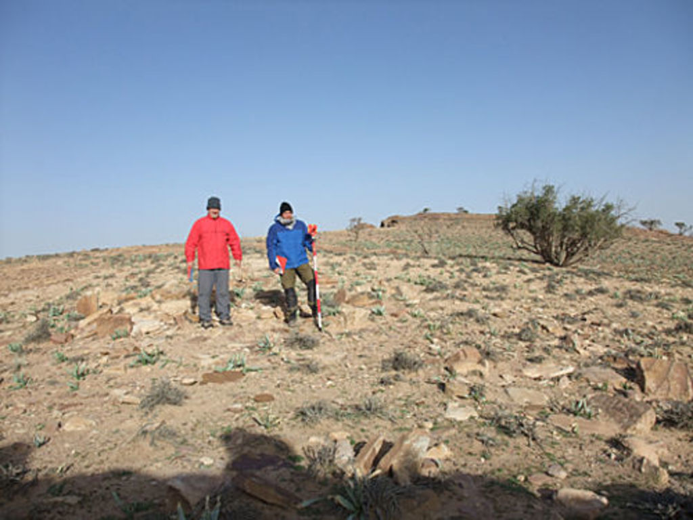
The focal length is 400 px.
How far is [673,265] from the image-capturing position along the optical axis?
22.9m

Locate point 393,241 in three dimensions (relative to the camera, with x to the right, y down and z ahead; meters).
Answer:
(4.09, -1.62, 35.06)

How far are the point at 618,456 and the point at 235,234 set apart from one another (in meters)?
6.46

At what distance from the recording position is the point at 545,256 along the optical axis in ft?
63.7

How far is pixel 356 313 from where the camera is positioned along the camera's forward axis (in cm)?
755

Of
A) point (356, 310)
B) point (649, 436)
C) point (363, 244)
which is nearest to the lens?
point (649, 436)

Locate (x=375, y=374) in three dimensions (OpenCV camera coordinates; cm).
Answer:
(39, 155, 548)

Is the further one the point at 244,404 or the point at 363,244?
the point at 363,244

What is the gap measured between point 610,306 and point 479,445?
665 centimetres

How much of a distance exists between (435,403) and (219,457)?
2.39 m

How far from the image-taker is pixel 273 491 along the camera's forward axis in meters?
2.91

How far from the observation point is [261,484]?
2.94 meters

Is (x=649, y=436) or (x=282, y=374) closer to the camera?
(x=649, y=436)

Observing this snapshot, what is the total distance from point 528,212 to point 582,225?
2.44 m

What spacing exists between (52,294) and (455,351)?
11.6 metres

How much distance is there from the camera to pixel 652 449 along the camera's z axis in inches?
141

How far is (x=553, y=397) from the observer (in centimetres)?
479

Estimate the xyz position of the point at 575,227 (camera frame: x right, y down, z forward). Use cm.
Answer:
(985, -138, 1731)

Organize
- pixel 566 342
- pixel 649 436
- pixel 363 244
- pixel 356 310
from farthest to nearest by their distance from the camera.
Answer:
1. pixel 363 244
2. pixel 356 310
3. pixel 566 342
4. pixel 649 436

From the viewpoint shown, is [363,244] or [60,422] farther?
[363,244]

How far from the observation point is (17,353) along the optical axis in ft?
21.2

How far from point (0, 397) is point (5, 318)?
5.25 meters

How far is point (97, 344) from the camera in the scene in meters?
6.71
